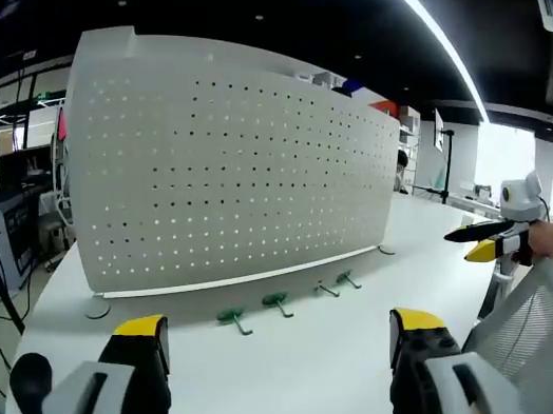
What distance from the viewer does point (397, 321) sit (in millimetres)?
81

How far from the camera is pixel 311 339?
263 mm

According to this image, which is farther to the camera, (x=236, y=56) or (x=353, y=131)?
(x=236, y=56)

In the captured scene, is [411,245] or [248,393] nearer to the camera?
[248,393]

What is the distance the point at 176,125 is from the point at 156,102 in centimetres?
4.7

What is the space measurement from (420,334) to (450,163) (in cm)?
239.0

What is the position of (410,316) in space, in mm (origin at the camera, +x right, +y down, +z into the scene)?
(62, 50, 81)

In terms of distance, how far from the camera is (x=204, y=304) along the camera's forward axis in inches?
12.48

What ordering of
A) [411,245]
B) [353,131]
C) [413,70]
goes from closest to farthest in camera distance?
[353,131] → [411,245] → [413,70]

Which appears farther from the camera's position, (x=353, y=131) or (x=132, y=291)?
(x=353, y=131)

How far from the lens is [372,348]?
0.241 metres

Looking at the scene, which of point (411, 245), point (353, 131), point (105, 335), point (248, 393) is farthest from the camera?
point (411, 245)

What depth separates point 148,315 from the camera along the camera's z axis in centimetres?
26.6

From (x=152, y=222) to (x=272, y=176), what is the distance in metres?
0.209

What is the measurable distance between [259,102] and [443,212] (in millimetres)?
1519

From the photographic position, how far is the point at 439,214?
1.150 metres

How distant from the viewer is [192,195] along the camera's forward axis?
0.317 metres

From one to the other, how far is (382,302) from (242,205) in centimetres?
30.4

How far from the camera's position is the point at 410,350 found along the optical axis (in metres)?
0.058

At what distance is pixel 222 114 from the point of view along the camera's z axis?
0.307 meters

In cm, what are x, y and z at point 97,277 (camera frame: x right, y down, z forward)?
(-28.9, 11.1, 26.0)

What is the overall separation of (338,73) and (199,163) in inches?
154.76

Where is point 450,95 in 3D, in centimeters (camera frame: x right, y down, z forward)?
(359.8, -236.7, 314.8)
